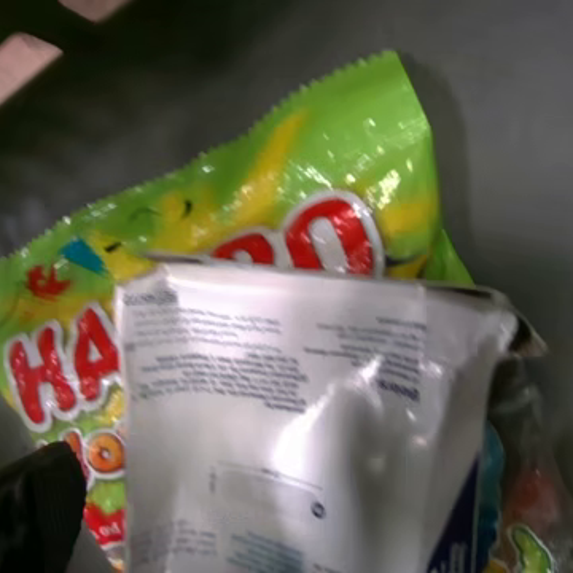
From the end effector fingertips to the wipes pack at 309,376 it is 2 cm.
